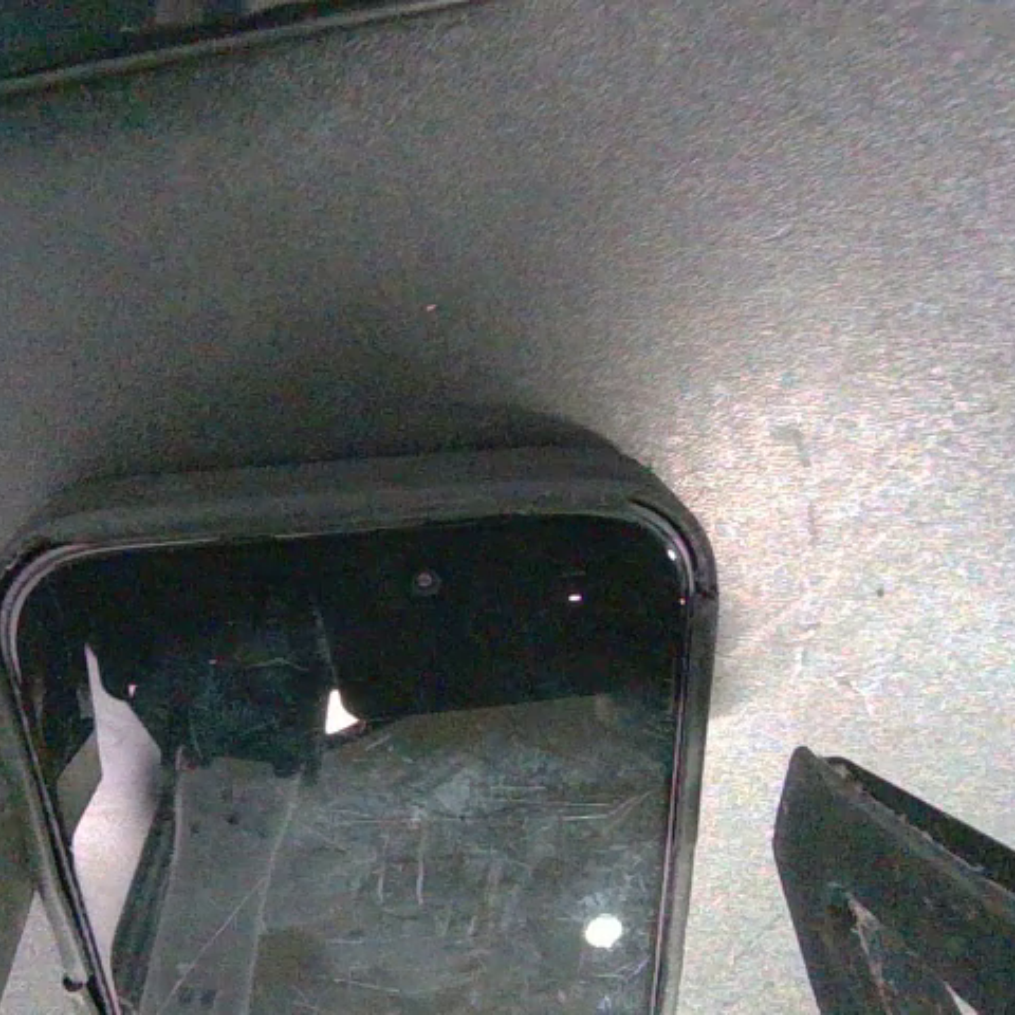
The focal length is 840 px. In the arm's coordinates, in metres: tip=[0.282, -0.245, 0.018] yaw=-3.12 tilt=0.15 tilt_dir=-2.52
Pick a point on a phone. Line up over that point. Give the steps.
Phone: pixel (356, 720)
Where the gripper would land: (409, 800)
Error right in the picture: about -0.006 m
Error up in the picture: about 0.013 m
Picture right, in the arm's axes = (cos(yaw), sin(yaw)) = (cos(-3.12), sin(-3.12)) = (-1.000, -0.022)
Picture up, in the arm's axes = (-sin(yaw), cos(yaw)) = (0.022, -1.000)
Move = error right * picture right + error up * picture up = -0.006 * (-1.000, -0.022) + 0.013 * (0.022, -1.000) = (0.006, -0.013) m
New position = tip + move = (0.282, -0.245) + (0.006, -0.013) = (0.288, -0.258) m
Distance to move = sqrt(0.006^2 + (-0.013)^2) = 0.014 m
Lined up to begin with (within 0.02 m)? 0.014 < 0.02, so yes
